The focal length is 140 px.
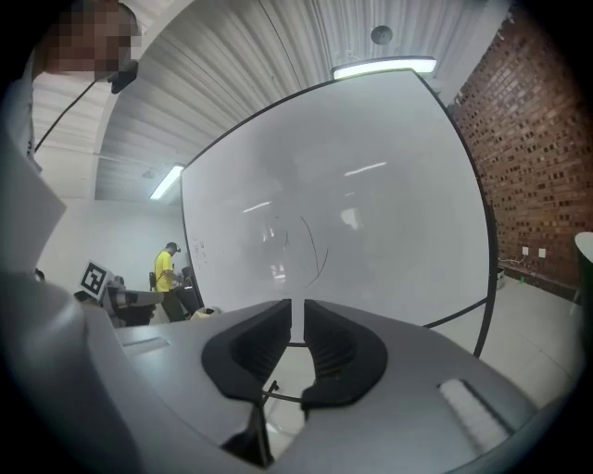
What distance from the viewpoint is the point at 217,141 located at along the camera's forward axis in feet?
1.66

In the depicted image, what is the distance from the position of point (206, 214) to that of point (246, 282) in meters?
0.33

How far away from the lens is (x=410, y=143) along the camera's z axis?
0.29 meters

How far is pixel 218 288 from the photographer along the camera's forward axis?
0.52 meters

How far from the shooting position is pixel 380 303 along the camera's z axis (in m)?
0.32

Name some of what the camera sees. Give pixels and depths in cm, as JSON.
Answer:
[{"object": "whiteboard", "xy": [371, 204], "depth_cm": 33.1}]

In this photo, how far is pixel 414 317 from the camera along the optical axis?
0.29 metres

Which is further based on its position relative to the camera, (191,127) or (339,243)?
(191,127)

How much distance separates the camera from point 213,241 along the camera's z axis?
51.1 cm

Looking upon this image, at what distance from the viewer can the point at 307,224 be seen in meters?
0.39

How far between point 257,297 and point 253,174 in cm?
42.3

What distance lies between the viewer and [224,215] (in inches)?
19.12

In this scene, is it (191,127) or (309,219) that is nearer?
(309,219)

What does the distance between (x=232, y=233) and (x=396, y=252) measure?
0.51m

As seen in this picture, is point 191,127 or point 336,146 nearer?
point 336,146

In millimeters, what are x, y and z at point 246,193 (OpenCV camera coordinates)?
(-167, -123, 451)

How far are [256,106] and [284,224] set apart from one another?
1869 millimetres

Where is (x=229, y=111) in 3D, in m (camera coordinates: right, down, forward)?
(-0.826, -1.453, 1.320)
